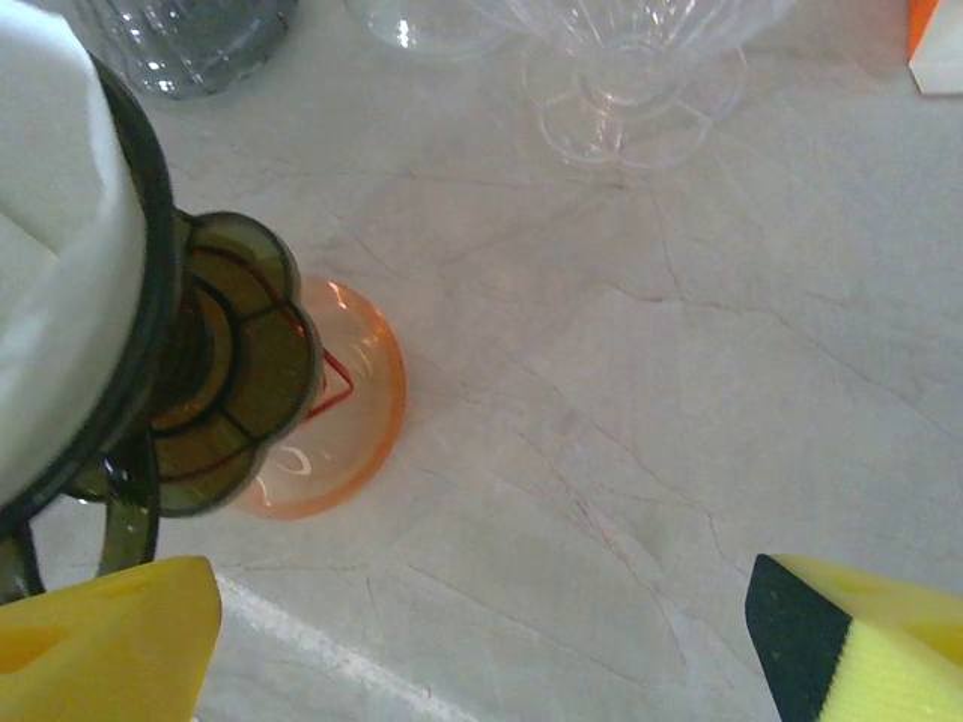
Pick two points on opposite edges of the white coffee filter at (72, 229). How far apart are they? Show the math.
Actual size ≈ 6.5 cm
Edge pixels: (72, 33), (72, 438)
Size in pixels = 438 − 33 = 405 px
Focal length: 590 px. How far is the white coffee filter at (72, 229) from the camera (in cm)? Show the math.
Depth = focal length × actual size / size in pixels = 590 × 6.5 / 405 = 9.5 cm
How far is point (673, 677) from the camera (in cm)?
22.0
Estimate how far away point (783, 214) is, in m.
0.248
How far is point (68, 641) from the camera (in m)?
0.066
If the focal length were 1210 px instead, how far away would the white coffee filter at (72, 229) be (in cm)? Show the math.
Depth = focal length × actual size / size in pixels = 1210 × 6.5 / 405 = 19.4 cm
